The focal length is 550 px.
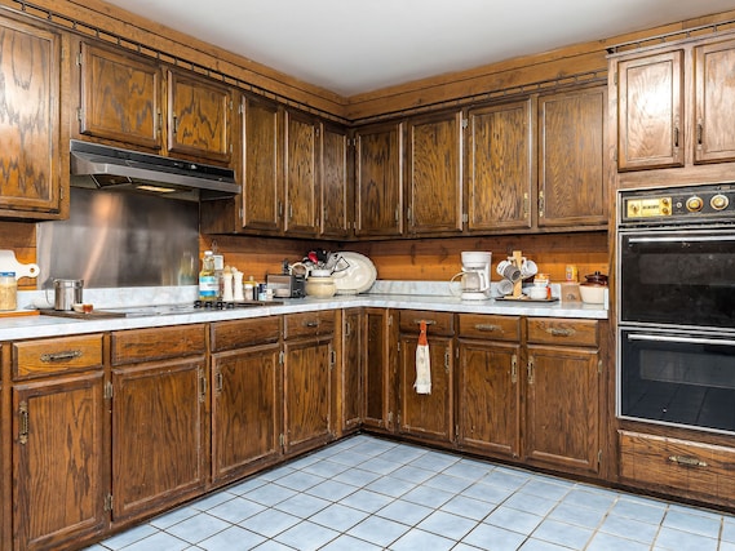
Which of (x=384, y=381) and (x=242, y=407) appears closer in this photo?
(x=242, y=407)

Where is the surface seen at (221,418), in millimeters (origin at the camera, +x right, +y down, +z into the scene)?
(-769, 755, 2887)

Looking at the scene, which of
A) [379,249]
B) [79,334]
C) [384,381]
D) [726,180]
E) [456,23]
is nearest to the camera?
[79,334]

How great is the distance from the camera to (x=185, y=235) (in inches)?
138

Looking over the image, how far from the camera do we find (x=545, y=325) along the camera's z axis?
3.15 metres

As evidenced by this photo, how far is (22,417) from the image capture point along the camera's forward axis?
2.10 metres

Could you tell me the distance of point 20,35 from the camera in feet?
7.89

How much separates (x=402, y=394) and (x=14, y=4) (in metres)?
3.02

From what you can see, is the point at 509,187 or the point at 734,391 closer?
the point at 734,391

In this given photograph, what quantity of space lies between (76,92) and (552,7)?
8.15ft

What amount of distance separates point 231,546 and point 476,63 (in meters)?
3.28

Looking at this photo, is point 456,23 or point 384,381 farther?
point 384,381

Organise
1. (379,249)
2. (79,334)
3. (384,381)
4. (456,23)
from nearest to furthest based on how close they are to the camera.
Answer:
(79,334) → (456,23) → (384,381) → (379,249)

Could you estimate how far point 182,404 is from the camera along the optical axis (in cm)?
269

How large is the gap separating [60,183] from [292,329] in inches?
57.9

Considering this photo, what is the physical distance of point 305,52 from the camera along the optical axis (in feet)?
11.8

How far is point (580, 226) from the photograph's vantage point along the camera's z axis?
11.3ft

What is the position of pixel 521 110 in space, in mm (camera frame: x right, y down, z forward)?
(1004, -1080, 3614)

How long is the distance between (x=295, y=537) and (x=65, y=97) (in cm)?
229

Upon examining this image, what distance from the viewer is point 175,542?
7.74 ft

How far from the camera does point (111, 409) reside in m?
2.39

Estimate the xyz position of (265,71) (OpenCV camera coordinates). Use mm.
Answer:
(-711, -1422, 3825)

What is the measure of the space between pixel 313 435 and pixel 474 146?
2217 mm
